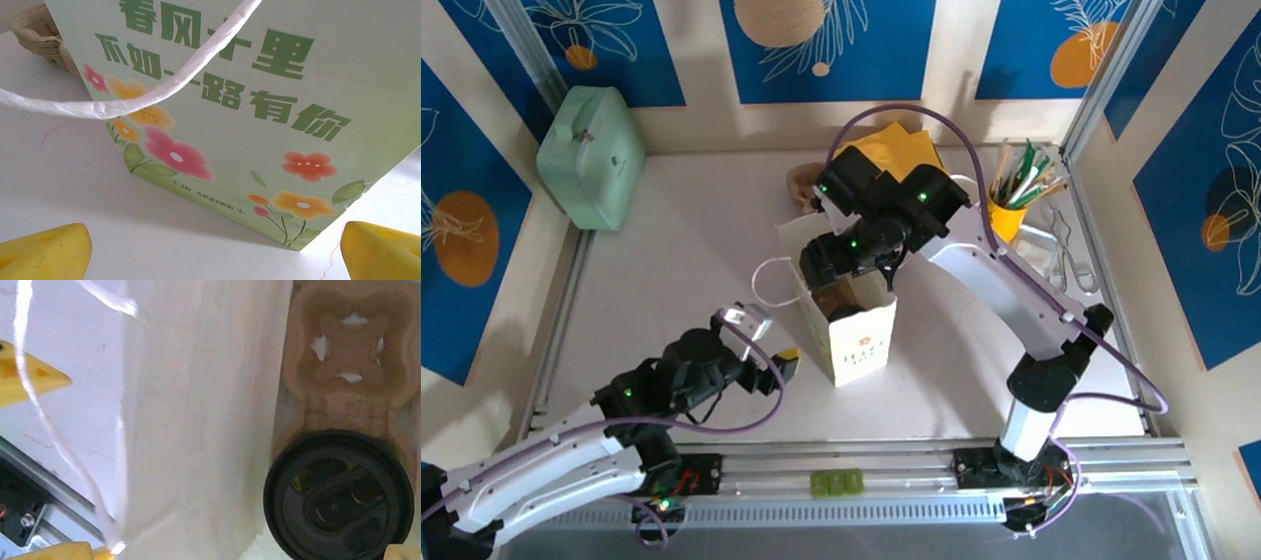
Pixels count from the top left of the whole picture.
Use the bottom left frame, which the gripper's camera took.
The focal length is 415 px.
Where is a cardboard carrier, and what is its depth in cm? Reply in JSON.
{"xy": [404, 322], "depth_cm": 30.9}
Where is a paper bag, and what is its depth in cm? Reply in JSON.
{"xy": [182, 427], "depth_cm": 16.8}
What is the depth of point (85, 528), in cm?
43.4
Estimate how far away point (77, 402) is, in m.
0.43
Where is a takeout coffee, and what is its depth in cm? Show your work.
Location: (340, 499)
Edge pixels: (287, 553), (389, 450)
Size in pixels = sqrt((389 - 287)^2 + (553 - 450)^2) = 145 px
True size ≈ 8.6 cm
Distance = focal length * true size / size in pixels = 415 * 8.6 / 145 = 24.6 cm
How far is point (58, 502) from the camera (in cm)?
44.2
